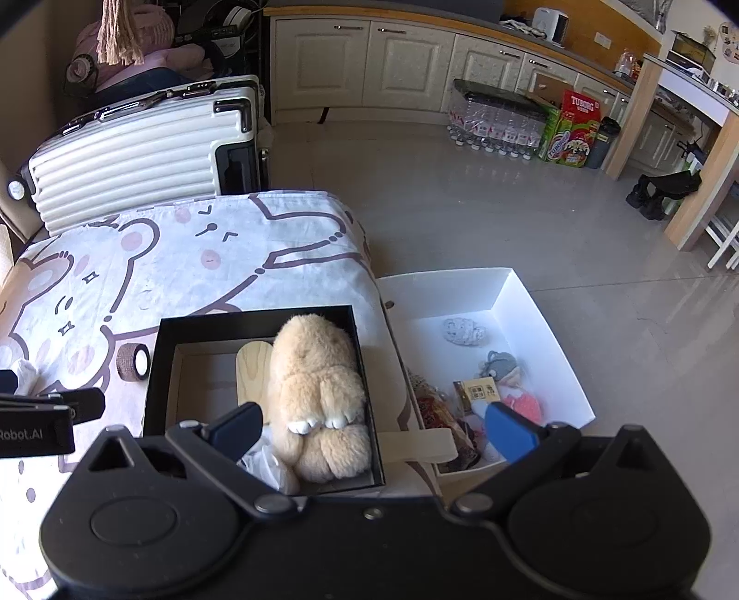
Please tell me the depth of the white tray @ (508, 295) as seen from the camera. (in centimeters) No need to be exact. 57cm
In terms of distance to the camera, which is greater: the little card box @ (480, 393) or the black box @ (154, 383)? the little card box
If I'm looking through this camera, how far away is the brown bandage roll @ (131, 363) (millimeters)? 276mm
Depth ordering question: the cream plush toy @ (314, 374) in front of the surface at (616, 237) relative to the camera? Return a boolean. true
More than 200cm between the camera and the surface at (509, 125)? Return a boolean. false
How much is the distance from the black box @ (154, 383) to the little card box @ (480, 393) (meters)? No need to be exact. 0.45m
